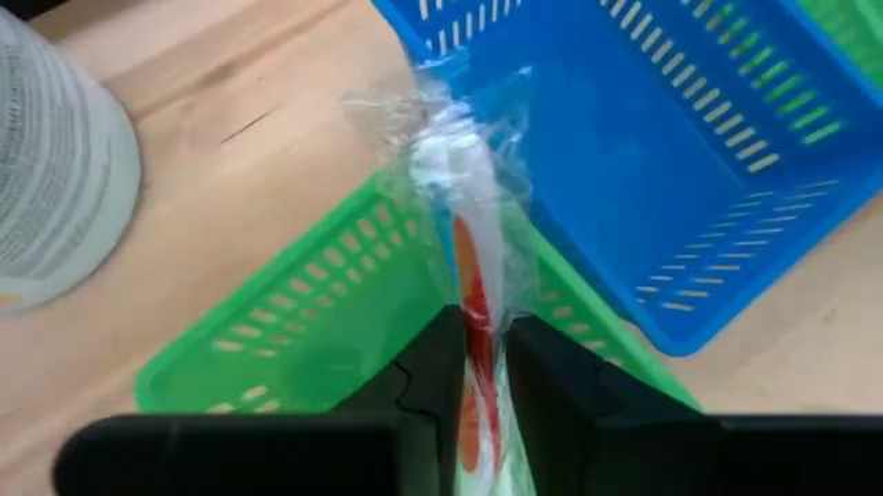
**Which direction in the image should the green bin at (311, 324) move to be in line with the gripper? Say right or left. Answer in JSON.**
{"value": "right"}

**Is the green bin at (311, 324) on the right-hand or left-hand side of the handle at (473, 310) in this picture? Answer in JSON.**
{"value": "left"}

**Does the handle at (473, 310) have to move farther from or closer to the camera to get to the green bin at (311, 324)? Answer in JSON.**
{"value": "farther"}

